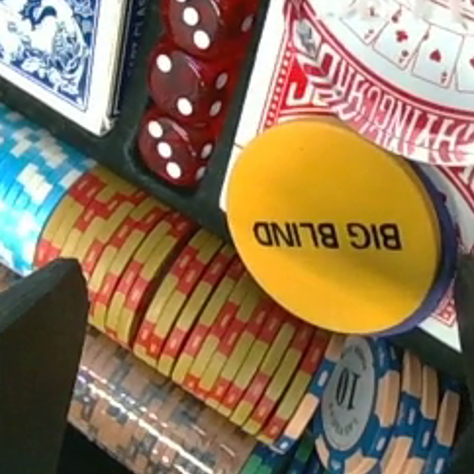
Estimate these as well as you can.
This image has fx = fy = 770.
Input: I'd like to know the width of the yellow button. Use centimeters.
Output: 4.7cm
Input: What depth does the camera see the yellow button at? Use centimeters.
Output: 15.5cm
